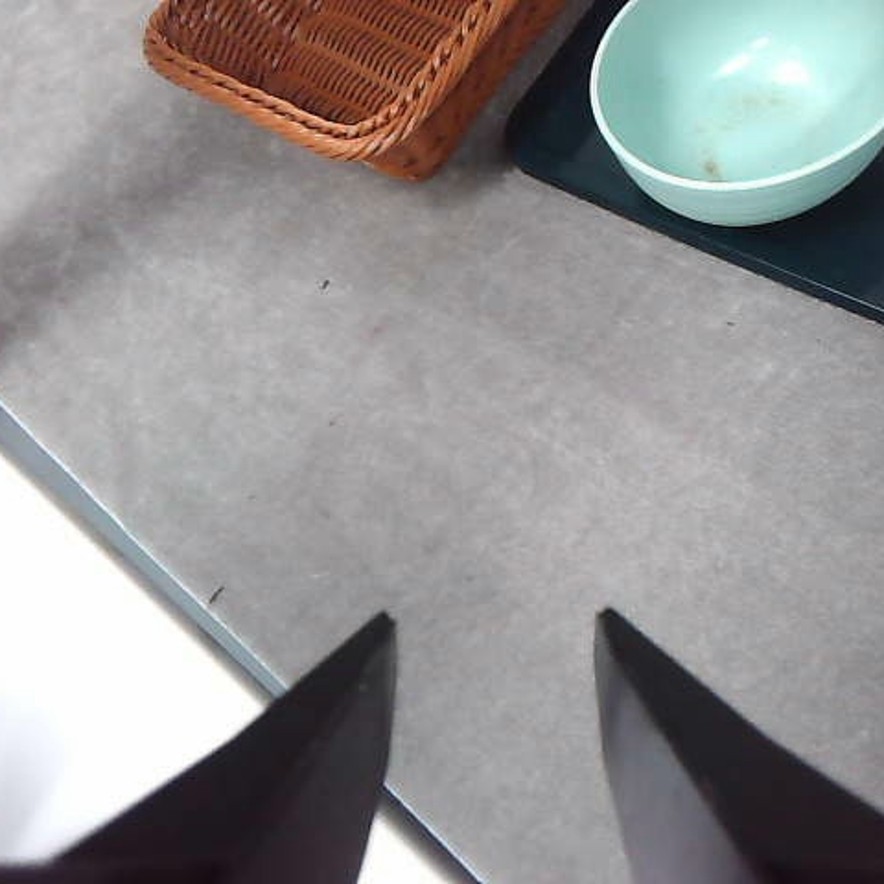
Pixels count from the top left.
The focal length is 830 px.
1. To line the hand up with the bowl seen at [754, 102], how far left or right, and how far up or down?
Right by 115 mm / up by 78 mm
2. How far off is the basket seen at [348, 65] from the hand's fingertips?
415 mm
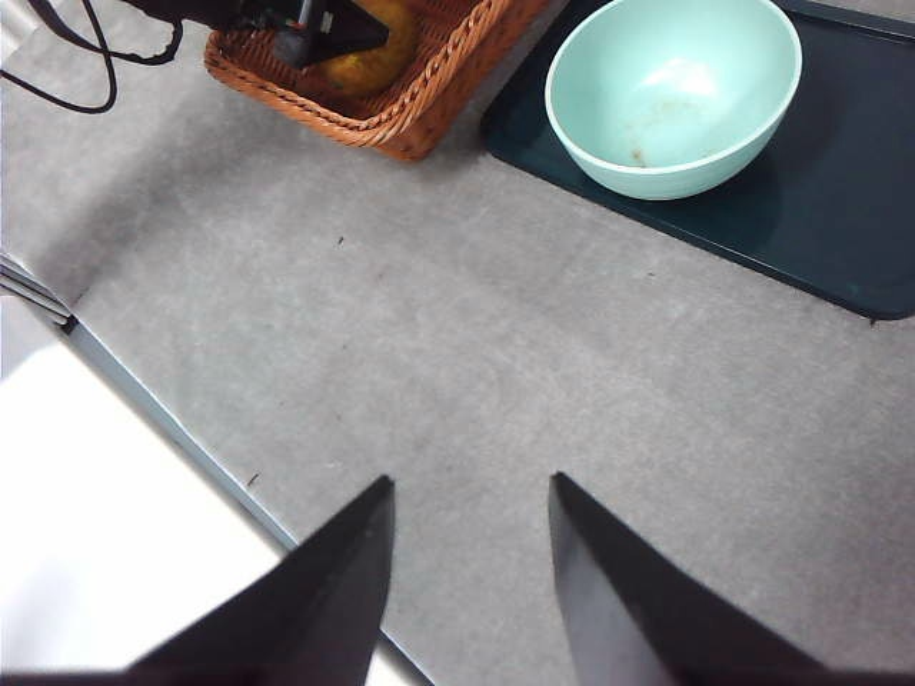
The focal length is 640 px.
3. To line the hand up with the bowl seen at [672, 86], how far left or right, and how far up or down?
Right by 117 mm / up by 74 mm
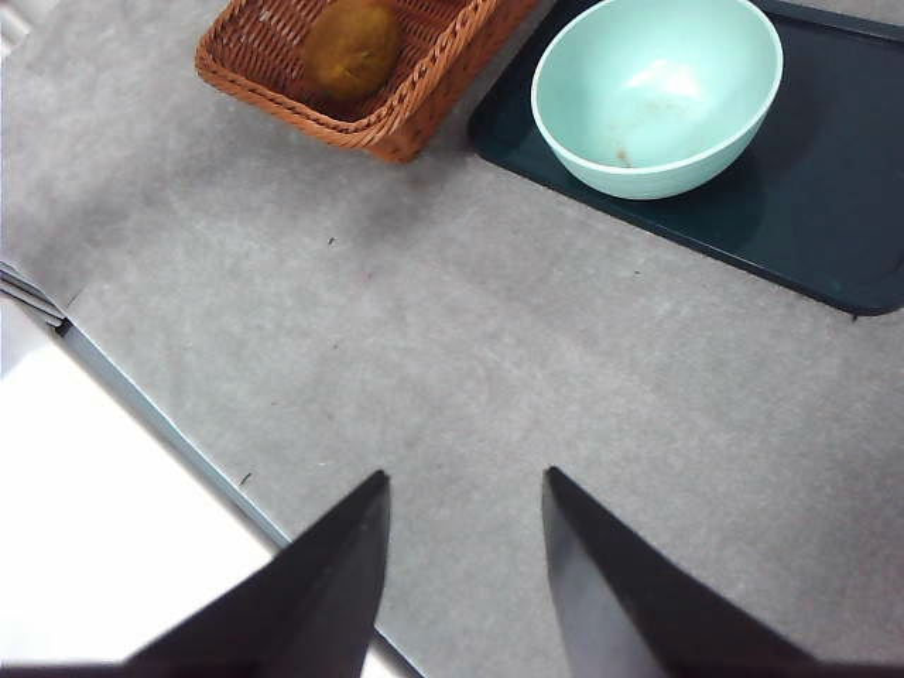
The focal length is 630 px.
4. To line the hand up with the kiwifruit, how far left or right, and how far up or down?
Left by 69 mm / up by 97 mm
